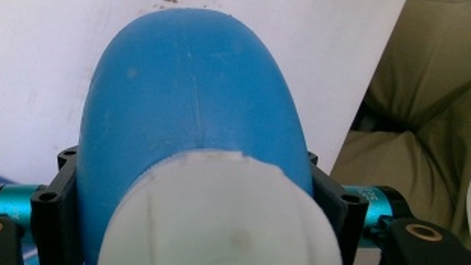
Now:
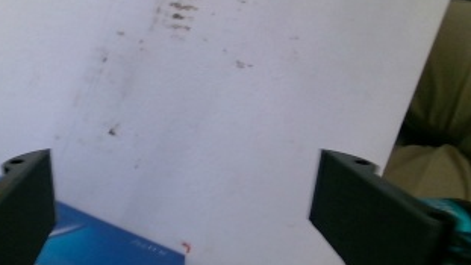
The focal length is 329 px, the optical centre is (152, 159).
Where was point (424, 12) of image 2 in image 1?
[374, 31]
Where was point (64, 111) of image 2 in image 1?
[60, 124]
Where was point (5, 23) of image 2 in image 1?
[2, 45]
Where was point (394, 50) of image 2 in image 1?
[346, 66]
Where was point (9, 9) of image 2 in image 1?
[5, 32]
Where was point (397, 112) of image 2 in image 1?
[346, 122]
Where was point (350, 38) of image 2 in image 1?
[308, 55]
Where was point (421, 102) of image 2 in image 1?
[386, 93]
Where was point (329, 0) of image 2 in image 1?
[291, 20]
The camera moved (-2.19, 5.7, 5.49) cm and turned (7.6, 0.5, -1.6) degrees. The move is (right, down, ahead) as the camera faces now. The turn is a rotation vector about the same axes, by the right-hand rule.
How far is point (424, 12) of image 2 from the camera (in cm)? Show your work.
Same point in image 1: (374, 31)
Lens distortion: small
With the camera's turn undone = (374, 31) rotated by (-7.6, -0.5, 1.6) degrees = (364, 85)
Parallax in y = 85 - 12 = 73 px
Pixels from centre = 85 - 159 = -74 px
Depth = (focal length * move down - pixels from centre * move ahead) / parallax = (329 * 5.7 - (-74) * 5.49) / 73 = (1875.3 - (-406.26)) / 73 = 2281.56 / 73 = 31.3 cm
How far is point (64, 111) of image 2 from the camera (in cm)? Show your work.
Same point in image 1: (60, 124)
Lens distortion: small
With the camera's turn undone = (60, 124) rotated by (-7.6, -0.5, 1.6) degrees = (58, 165)
Parallax in y = 165 - 111 = 54 px
Pixels from centre = 165 - 159 = 6 px
Depth = (focal length * move down - pixels from centre * move ahead) / parallax = (329 * 5.7 - 6 * 5.49) / 54 = (1875.3 - 32.94) / 54 = 1842.36 / 54 = 34.1 cm
